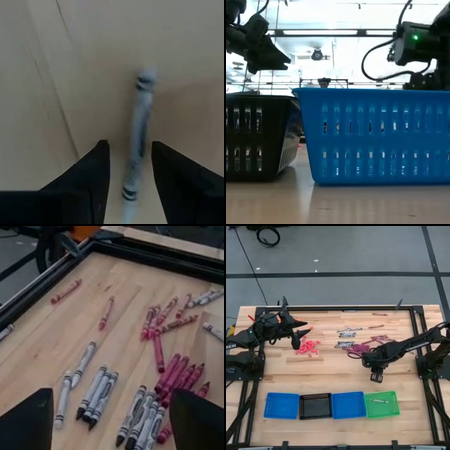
Prompt: distance camera the spot at pixel 2,282
Report lengths in inches. A rough figure will do. Reply in plain English.
Response: The estimated depth of the spot at pixel 2,282 from the camera is 88 in.

Prompt: The grey crayons at 102,399 vs the spot at pixel 34,326, which is nearer the lens? Reply in plain English.
Response: Between the grey crayons at 102,399 and the spot at pixel 34,326, the one closer to the camera is the grey crayons at 102,399.

Prompt: Depth comparison between the spot at pixel 165,372 and the spot at pixel 151,275: which is farther? Reply in plain English.
Response: When the spot at pixel 165,372 and the spot at pixel 151,275 are compared by camera distance, the farther is the spot at pixel 151,275.

Prompt: What is the distance between the camera and the spot at pixel 150,310 in inches? A rough figure will do. Reply in plain English.
Response: The spot at pixel 150,310 appears at a camera distance of 22 in.

Prompt: The spot at pixel 196,313 is how far from the camera in inches? A rough figure will do. Reply in plain English.
Response: Seen from the camera, the spot at pixel 196,313 lies at a depth of 22 in.

Prompt: What distance separates the spot at pixel 72,350 from the camera in inches? A rough figure will do. Reply in plain English.
Response: Looking through the camera, the spot at pixel 72,350 is about 18 in away.

